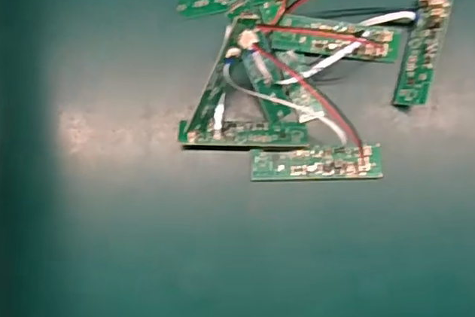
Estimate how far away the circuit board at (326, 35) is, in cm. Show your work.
Endpoints: (270, 32), (398, 47)
Real size ≈ 8.5 cm
Apparent size = √((398 − 270)² + (47 − 32)²) = 129 px
Focal length ≈ 530 px
Distance = focal length × real size / apparent size = 530 × 8.5 / 129 = 34.9 cm
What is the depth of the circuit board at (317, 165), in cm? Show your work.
Endpoints: (251, 164), (381, 161)
Real size ≈ 8.3 cm
Apparent size = √((381 − 251)² + (164 − 161)²) = 130 px
Distance = focal length × real size / apparent size = 530 × 8.3 / 130 = 33.8 cm
